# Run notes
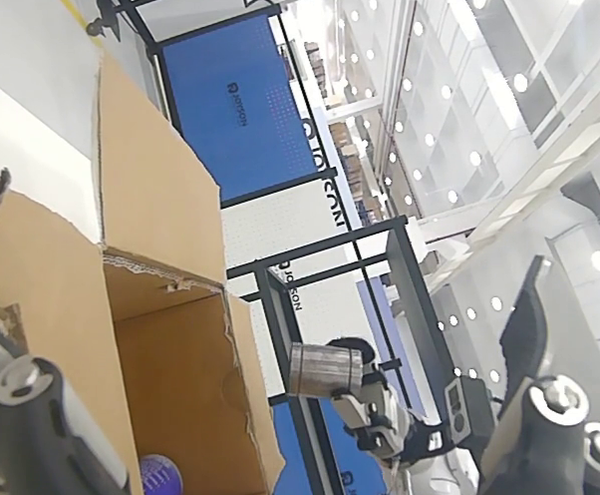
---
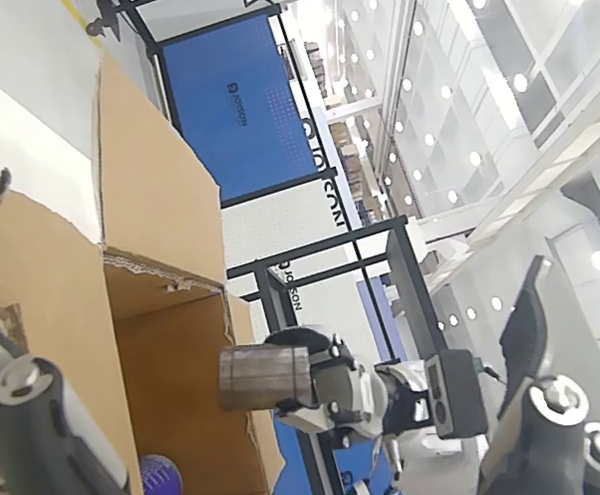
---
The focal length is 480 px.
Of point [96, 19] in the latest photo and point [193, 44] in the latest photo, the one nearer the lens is point [96, 19] in the latest photo.
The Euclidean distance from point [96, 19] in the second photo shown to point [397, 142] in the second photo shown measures 3.69 m.
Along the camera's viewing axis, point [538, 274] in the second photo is 0.11 m out.
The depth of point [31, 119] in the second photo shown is 0.53 m.
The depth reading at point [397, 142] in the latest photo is 5.60 m.
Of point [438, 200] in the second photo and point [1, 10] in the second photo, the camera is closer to point [1, 10] in the second photo.
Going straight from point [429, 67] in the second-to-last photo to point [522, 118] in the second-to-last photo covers 1.15 m.
